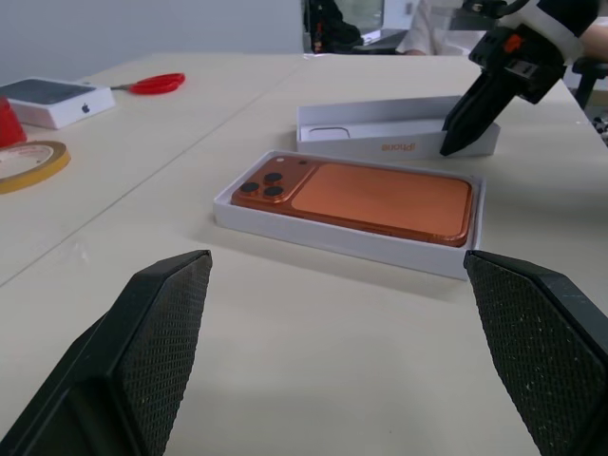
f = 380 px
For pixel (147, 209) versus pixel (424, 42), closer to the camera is pixel (147, 209).
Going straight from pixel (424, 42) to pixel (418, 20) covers 6 cm.
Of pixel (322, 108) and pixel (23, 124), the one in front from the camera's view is pixel (322, 108).
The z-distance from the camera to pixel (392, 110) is 40 cm.
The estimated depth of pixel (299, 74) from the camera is 61 cm.
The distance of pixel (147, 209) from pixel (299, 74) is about 41 cm.
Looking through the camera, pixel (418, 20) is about 101 cm away.
